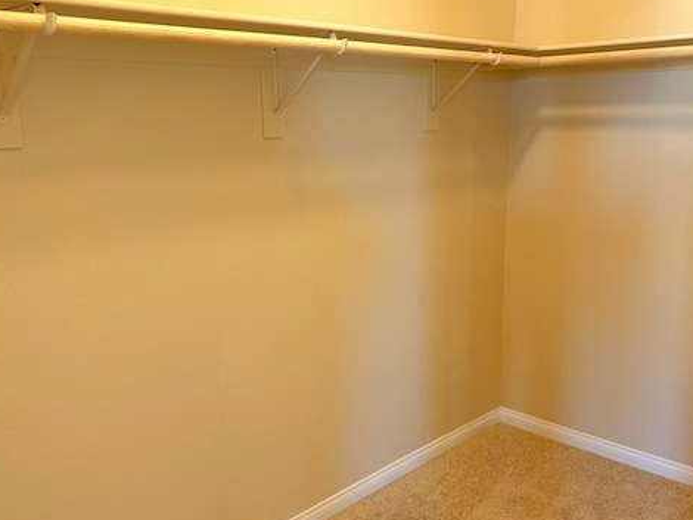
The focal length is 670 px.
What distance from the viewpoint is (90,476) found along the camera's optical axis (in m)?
1.71

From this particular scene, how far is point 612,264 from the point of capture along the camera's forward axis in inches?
101

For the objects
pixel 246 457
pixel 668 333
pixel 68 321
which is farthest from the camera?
pixel 668 333

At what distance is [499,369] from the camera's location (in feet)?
9.76

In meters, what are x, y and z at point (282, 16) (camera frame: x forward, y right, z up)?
(1.91, -0.18, 0.68)

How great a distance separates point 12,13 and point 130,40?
38 cm

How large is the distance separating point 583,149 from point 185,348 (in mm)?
1683

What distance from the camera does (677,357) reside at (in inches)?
96.3

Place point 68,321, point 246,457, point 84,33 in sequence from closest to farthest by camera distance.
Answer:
1. point 84,33
2. point 68,321
3. point 246,457

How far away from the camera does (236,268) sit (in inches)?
76.0

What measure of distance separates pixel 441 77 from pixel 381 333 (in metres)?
0.94

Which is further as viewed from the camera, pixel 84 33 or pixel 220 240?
pixel 220 240

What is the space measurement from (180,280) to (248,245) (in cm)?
23

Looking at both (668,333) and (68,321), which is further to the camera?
(668,333)

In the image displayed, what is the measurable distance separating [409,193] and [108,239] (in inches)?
43.6

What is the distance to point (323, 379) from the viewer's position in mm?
2231

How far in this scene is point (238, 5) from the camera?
70.9 inches

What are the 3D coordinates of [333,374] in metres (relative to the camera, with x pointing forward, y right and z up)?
(2.26, -0.04, -0.39)

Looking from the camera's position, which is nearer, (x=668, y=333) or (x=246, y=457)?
(x=246, y=457)

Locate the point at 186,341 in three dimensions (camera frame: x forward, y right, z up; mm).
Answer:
(1849, -440, -224)

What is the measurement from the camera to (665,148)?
236 centimetres

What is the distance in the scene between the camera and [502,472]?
2593 mm

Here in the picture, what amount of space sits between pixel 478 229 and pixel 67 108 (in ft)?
5.46
